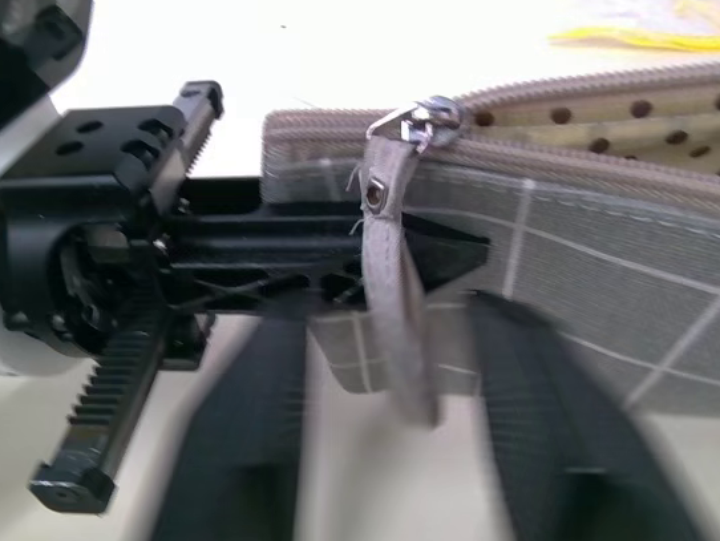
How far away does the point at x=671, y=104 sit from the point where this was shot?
Roughly 11.2 cm from the viewpoint.
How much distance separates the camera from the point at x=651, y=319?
It's about 13.2 cm away.
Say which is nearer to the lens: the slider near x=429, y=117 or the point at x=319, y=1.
The slider near x=429, y=117, it seems.
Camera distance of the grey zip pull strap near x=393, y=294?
That's 9.8 cm.
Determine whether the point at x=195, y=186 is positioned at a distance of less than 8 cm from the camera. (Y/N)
N
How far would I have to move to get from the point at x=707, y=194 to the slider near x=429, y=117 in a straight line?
Around 5.7 cm.
